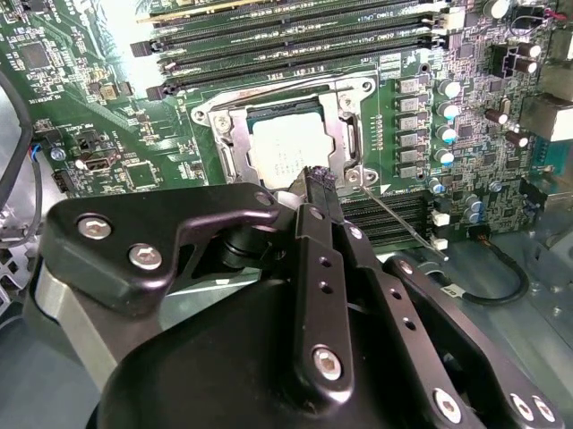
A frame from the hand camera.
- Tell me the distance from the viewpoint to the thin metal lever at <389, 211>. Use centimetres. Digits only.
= 23.3
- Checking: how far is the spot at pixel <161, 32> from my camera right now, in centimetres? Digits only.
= 17.2
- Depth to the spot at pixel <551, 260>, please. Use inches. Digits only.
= 7.8
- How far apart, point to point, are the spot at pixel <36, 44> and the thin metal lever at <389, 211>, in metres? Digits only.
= 0.219
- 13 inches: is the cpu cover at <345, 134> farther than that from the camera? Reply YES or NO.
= NO.
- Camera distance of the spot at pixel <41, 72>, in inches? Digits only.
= 7.2
